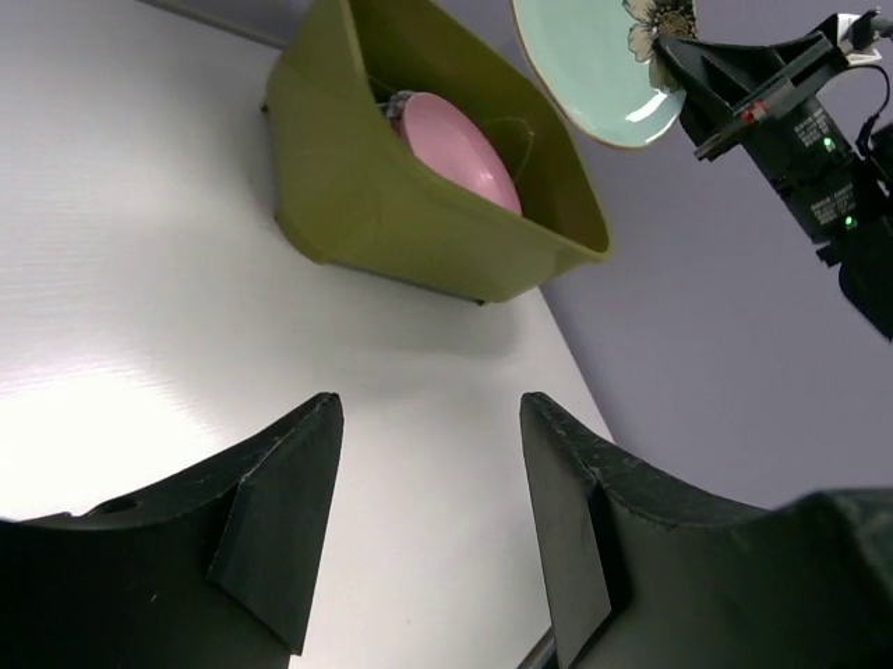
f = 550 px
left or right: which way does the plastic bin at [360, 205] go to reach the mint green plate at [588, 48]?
right

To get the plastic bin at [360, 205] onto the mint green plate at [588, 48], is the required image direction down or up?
up

